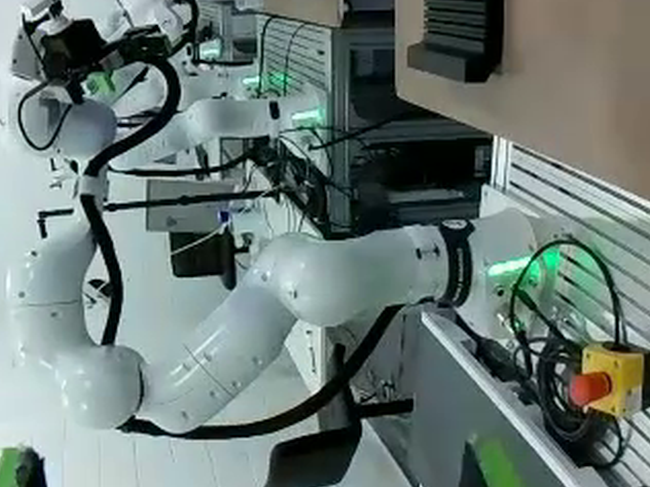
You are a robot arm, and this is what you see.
1. Estimate depth: point (140, 282). In feet, please. Digits only.
17.0
2. Estimate how far point (313, 455) lies from point (140, 282) in the physical scene. In feet, please. Digits only.
9.3
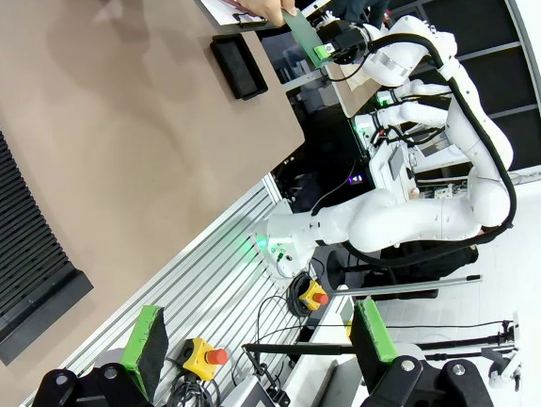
3. Estimate depth: point (485, 89). In feet, please. Digits only.
12.8
4. Estimate how far point (307, 274) lies from point (351, 154) in the physical scene. In feet, please. Digits only.
3.6
